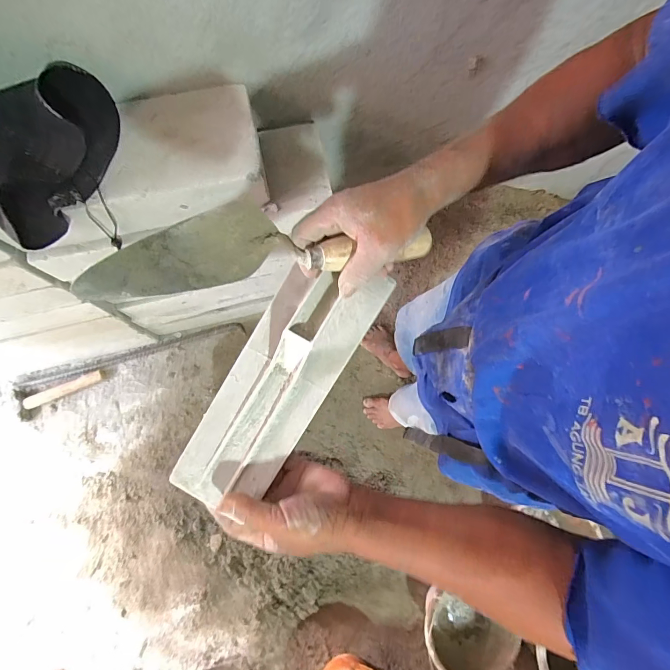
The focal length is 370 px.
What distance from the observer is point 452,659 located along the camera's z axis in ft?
3.107

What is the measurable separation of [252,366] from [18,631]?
4.511 ft

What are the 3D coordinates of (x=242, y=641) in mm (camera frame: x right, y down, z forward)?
(-268, 888, 1081)

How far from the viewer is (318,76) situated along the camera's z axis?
717mm

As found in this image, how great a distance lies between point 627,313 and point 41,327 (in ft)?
3.792

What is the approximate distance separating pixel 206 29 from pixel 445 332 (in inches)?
23.63

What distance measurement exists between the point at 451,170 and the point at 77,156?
60.5 cm

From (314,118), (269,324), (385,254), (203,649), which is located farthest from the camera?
(203,649)

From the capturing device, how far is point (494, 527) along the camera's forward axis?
337 mm

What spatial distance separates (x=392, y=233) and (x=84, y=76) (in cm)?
63.1

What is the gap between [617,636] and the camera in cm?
24.9

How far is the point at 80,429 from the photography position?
1.211 metres

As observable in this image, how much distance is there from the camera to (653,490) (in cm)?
19.3

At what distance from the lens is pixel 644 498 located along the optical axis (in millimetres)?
197

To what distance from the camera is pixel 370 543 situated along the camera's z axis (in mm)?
331

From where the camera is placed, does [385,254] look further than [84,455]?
No

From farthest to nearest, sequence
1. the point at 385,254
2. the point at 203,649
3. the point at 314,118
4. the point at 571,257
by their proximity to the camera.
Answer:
the point at 203,649 → the point at 314,118 → the point at 385,254 → the point at 571,257

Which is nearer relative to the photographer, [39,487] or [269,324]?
[269,324]

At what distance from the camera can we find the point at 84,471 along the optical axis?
3.891ft

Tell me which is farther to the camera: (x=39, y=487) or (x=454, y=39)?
(x=39, y=487)

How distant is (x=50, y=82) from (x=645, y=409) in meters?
0.814

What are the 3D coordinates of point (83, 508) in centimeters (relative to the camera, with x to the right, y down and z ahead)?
(-77.9, 53.7, 115.6)

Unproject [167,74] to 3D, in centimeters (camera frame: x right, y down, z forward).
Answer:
(-28.7, -44.8, 64.1)
